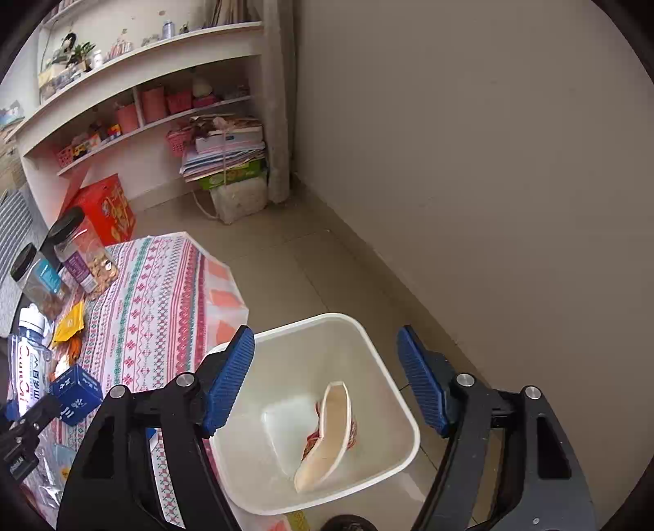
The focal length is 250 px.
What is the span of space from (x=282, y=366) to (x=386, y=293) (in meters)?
0.404

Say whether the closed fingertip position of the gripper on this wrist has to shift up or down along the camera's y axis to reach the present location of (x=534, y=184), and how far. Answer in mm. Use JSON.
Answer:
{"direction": "up", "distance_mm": 152}

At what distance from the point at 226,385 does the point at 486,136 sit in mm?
427

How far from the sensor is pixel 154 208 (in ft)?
3.496

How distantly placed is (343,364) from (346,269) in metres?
0.405

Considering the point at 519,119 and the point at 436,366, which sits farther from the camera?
the point at 519,119

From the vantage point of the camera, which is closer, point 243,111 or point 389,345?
point 389,345

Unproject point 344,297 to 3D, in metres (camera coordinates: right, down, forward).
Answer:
(0.047, 0.086, 0.690)

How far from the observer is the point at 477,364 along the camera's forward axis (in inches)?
17.21

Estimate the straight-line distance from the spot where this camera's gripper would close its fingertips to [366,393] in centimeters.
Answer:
25.7

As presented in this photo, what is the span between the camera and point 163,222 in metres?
0.968

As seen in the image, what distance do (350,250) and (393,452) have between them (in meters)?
0.629

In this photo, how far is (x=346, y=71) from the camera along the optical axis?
0.503 m

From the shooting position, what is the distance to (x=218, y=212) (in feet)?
2.999

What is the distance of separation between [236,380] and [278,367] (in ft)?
1.014

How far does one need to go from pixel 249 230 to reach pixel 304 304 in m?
0.400

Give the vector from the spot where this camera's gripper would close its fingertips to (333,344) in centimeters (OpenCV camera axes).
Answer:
(0.8, 8.0, 23.9)

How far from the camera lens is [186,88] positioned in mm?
746

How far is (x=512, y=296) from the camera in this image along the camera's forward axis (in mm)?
337

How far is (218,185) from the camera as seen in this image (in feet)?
2.758

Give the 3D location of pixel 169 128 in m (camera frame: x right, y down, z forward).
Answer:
(-0.756, -0.661, 0.890)

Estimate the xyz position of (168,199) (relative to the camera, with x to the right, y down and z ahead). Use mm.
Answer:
(-843, -357, 1106)

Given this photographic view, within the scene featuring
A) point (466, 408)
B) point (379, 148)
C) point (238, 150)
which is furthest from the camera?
point (238, 150)

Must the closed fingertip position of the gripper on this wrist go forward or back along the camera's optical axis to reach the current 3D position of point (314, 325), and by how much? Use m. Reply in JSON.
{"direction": "forward", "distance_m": 0.204}

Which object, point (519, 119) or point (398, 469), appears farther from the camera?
point (519, 119)

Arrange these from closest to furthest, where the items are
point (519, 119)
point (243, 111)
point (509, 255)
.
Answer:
point (519, 119)
point (509, 255)
point (243, 111)

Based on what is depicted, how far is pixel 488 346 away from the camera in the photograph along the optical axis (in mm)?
404
